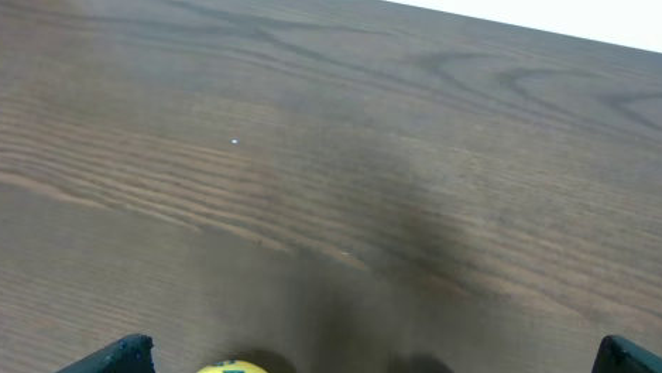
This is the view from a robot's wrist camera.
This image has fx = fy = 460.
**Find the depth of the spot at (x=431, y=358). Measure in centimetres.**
~30.8 cm

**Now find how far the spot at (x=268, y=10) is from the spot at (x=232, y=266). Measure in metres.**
~0.325 m

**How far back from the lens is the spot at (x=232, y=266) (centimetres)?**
~35.1 cm

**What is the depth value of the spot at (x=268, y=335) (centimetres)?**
~31.9 cm

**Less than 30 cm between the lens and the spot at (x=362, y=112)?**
no

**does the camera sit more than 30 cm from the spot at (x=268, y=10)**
yes

